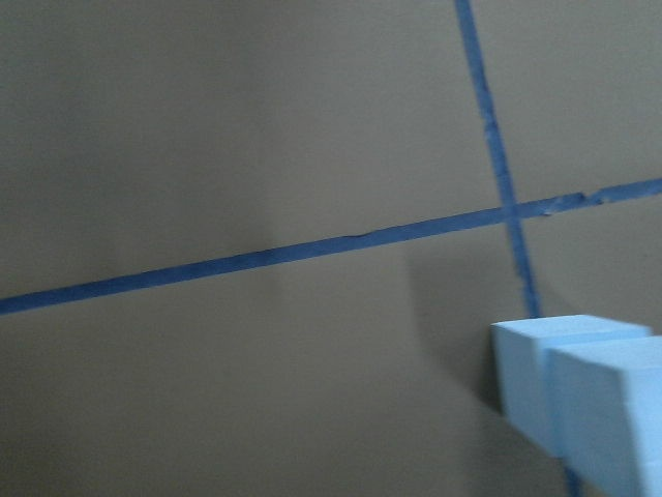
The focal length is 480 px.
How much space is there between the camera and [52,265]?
0.983ft

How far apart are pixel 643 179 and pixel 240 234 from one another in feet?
0.844

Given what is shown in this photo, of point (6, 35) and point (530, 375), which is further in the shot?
point (6, 35)

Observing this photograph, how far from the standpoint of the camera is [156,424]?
0.983ft

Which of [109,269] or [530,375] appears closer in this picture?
[530,375]

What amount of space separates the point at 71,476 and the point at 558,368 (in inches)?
11.49

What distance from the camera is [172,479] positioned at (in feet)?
0.983

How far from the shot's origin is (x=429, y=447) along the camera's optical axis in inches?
11.84

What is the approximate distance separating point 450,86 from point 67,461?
335 mm

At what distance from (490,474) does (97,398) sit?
250 millimetres

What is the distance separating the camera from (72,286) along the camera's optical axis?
30.0 cm

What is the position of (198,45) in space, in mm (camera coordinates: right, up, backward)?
(-84, 129, -302)

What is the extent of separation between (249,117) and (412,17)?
12.0 cm

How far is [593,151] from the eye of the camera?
304mm

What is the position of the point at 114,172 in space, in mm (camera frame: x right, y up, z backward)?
(-136, 49, -301)

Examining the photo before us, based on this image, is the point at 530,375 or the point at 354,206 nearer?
the point at 530,375

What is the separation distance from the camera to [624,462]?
0.192 meters

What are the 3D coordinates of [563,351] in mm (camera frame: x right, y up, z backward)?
(110, -47, -228)

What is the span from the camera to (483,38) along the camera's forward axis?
11.95 inches

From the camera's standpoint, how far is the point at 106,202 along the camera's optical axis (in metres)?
0.301
